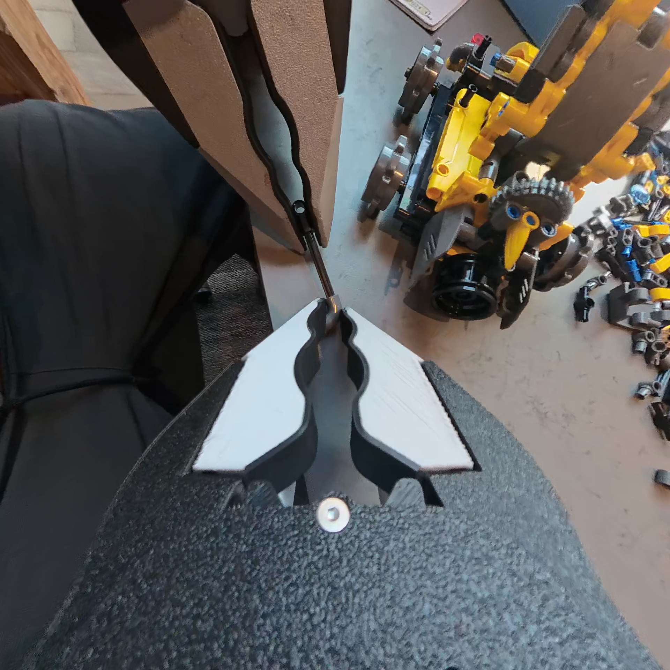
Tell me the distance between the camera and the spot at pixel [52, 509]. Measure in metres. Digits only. 0.190
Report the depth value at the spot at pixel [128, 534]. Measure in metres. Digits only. 0.052
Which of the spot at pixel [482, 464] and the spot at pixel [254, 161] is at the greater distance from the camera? spot at pixel [254, 161]
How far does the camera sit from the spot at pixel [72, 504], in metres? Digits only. 0.194
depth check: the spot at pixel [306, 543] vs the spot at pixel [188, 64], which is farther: spot at pixel [188, 64]
